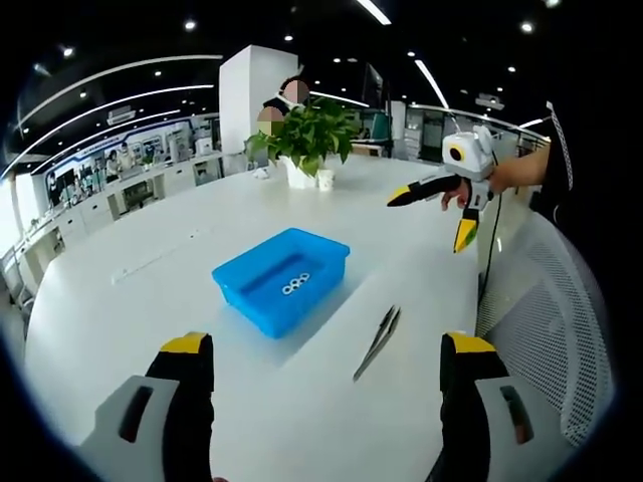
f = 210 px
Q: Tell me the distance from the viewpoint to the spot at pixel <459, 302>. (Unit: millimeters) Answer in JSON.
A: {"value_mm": 266}
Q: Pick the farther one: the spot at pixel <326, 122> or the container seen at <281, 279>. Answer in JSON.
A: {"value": "spot at pixel <326, 122>"}
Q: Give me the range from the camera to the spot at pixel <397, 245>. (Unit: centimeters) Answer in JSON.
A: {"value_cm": 41}
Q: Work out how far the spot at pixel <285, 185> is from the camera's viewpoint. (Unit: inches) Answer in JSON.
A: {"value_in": 33}
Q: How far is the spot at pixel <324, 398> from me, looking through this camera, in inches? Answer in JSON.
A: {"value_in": 6}
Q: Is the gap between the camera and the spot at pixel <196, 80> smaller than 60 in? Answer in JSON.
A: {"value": false}
